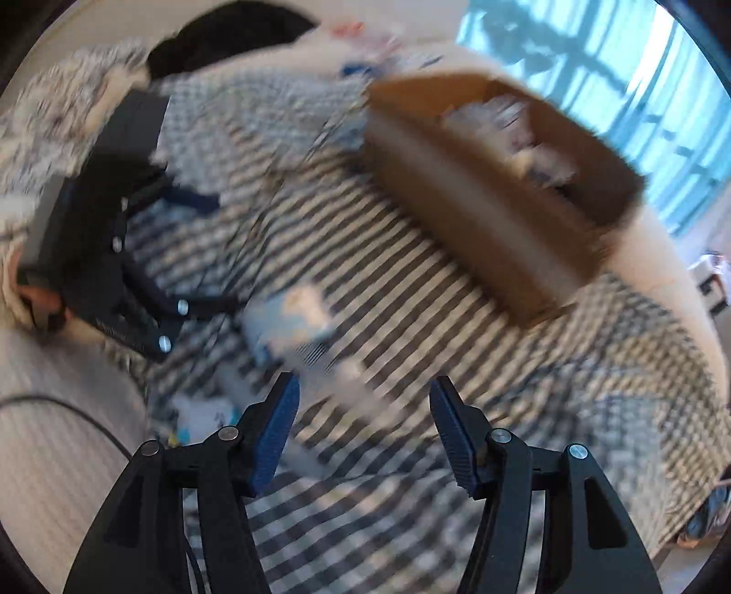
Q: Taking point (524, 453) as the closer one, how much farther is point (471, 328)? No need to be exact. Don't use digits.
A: Nineteen centimetres
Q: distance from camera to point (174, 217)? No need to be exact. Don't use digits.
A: Twenty-two centimetres
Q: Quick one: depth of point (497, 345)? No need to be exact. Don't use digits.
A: Twenty-five centimetres
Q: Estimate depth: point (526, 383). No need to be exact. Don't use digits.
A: Twenty-two centimetres
